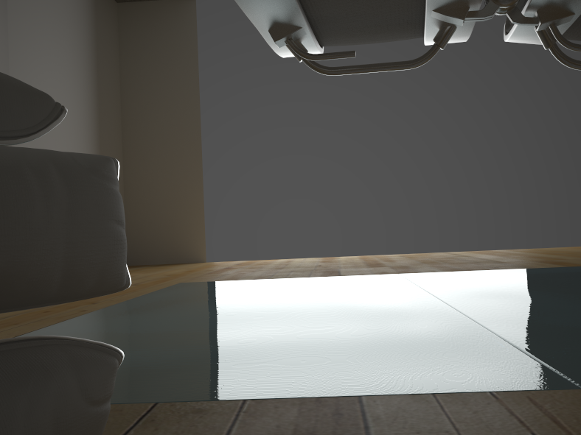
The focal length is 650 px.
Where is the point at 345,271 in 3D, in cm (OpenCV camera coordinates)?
(31, 30, 370)

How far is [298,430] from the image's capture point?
74cm

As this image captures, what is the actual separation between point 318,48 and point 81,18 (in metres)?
5.21

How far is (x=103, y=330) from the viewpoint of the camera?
1.66 metres

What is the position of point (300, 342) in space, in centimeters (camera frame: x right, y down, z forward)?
(2, 26, 133)

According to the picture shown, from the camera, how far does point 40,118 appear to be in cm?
60

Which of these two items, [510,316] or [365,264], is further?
[365,264]

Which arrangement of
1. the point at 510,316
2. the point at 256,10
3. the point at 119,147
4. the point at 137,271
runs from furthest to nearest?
the point at 119,147, the point at 137,271, the point at 510,316, the point at 256,10

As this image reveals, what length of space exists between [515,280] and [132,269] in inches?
132

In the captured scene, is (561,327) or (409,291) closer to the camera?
(561,327)

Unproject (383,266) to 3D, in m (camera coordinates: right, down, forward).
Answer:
(0.58, 0.30, 4.05)

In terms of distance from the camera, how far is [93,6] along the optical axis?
545cm

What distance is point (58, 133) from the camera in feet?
15.2

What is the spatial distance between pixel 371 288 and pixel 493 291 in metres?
0.49

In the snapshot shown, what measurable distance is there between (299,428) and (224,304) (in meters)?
1.44

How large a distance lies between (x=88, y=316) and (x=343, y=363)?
115 cm

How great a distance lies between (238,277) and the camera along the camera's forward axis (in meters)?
3.54

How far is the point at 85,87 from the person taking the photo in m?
5.19

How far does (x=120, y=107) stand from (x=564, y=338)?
17.7ft

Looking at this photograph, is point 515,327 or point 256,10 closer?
point 256,10

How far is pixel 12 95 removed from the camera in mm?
575

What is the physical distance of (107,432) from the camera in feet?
2.52

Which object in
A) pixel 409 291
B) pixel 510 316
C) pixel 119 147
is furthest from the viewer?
pixel 119 147
